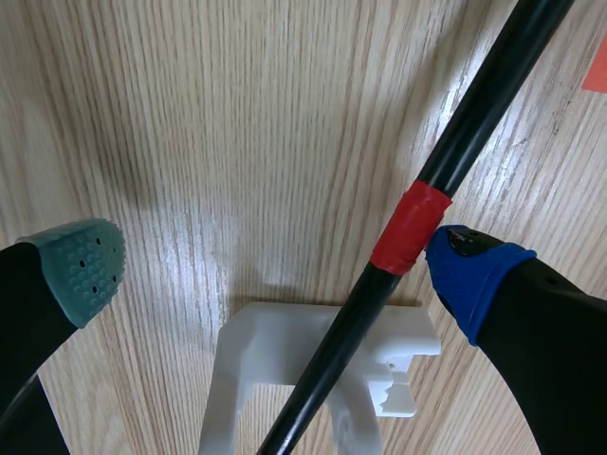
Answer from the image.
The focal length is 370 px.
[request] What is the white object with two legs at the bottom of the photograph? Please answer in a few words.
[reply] A white plastic stand or bracket
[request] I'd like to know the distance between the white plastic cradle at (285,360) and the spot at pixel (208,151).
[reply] Best guess: 3.3 in.
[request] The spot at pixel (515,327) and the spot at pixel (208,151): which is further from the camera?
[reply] It would be the spot at pixel (208,151).
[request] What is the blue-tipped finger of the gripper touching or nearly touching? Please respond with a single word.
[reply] Rod
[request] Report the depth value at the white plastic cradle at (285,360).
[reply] About 5.7 in from the camera.
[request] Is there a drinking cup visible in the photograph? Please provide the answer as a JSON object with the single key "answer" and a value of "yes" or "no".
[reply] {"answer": "no"}
